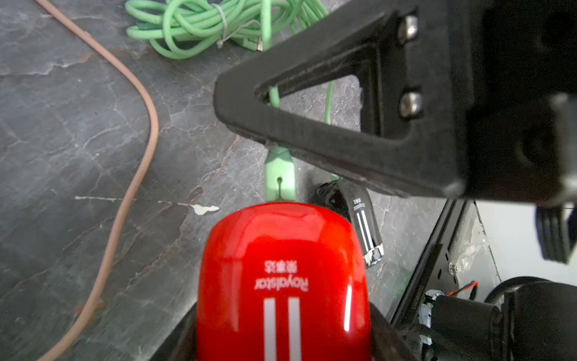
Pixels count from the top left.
Query: depth from camera for pixel column 452, row 313
Result: Roughly 25.2 centimeters.
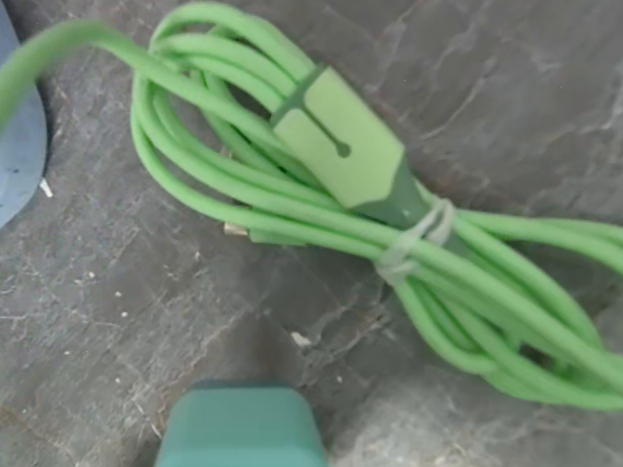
Query: depth from camera for pixel column 287, row 333
Result: Roughly 12.8 centimeters.
